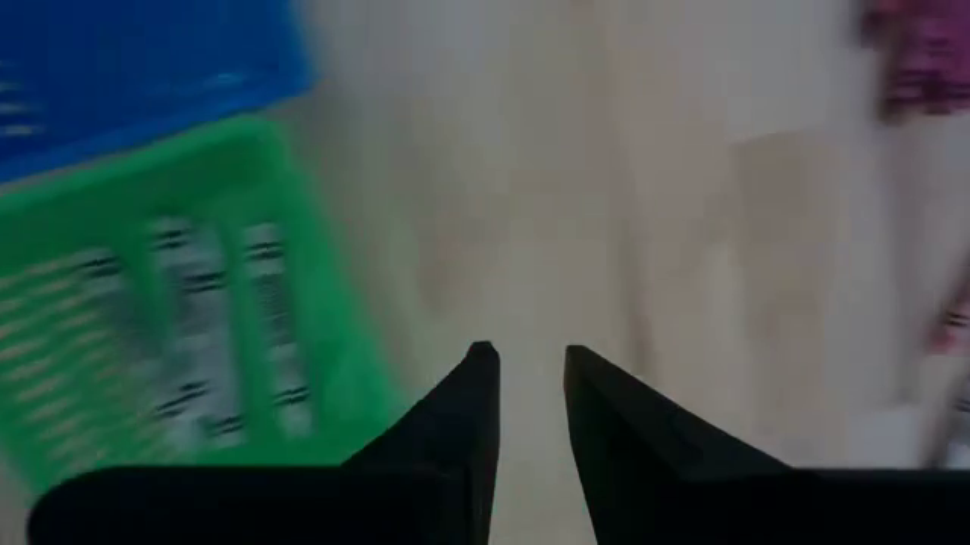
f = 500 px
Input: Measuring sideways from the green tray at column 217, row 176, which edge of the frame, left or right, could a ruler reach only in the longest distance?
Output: right
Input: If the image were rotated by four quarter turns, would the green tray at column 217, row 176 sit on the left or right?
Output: left
